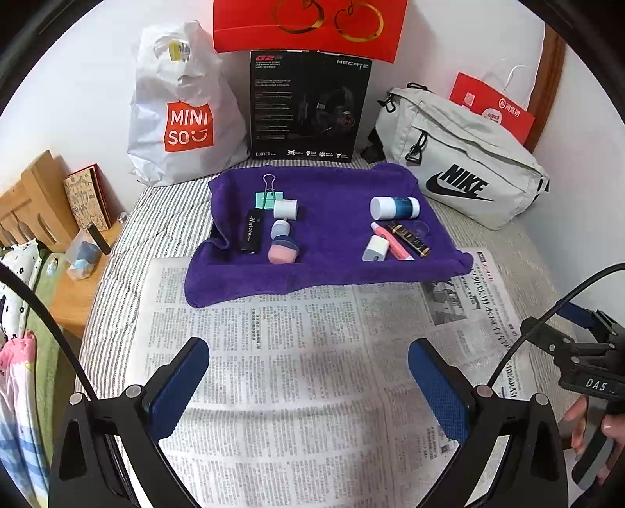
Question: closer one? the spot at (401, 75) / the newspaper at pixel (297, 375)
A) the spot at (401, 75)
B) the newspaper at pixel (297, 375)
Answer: B) the newspaper at pixel (297, 375)

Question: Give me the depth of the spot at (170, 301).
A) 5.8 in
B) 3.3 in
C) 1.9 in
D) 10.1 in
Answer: D) 10.1 in

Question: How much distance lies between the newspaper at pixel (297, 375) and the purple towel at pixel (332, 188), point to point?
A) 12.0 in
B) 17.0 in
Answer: A) 12.0 in

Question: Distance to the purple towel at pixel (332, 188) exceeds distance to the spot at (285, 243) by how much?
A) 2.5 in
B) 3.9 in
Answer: B) 3.9 in

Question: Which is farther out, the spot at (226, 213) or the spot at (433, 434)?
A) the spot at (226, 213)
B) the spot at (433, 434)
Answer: A) the spot at (226, 213)

